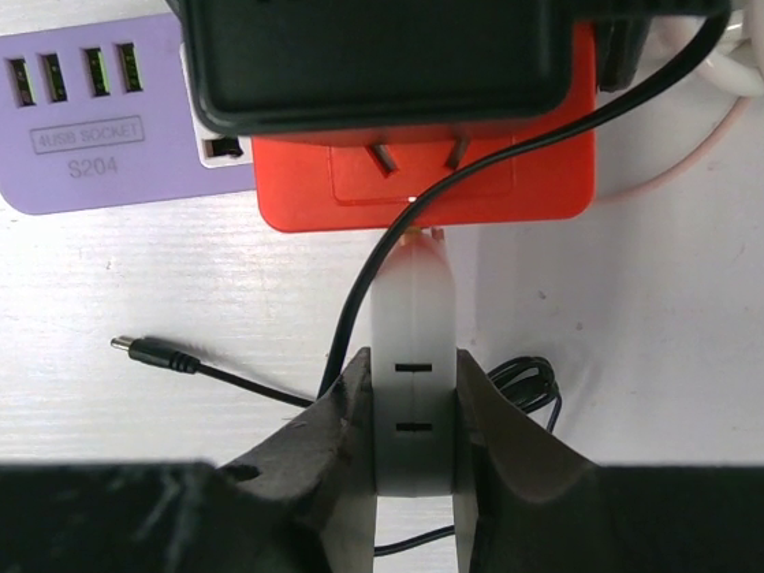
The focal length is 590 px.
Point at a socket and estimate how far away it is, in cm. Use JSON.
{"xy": [96, 137], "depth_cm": 16.2}
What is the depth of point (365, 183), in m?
0.106
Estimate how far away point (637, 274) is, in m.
0.195
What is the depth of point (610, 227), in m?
0.192
